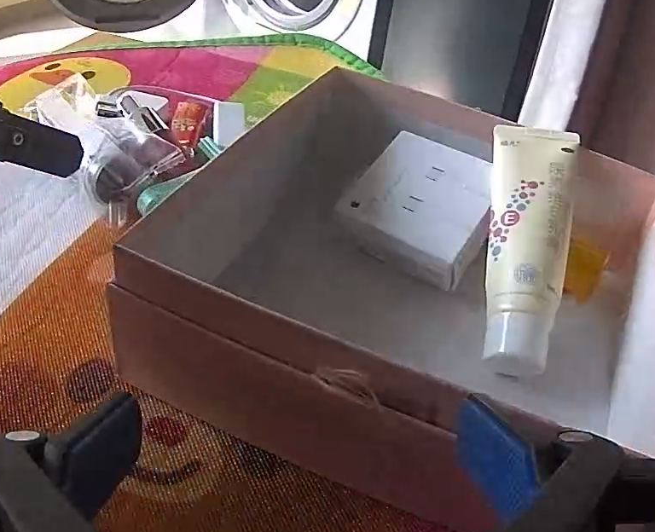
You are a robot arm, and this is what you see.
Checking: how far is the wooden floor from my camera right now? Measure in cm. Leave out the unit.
Not in frame.
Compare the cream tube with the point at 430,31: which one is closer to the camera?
cream tube
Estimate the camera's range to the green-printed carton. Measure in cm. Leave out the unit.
No green-printed carton in this image.
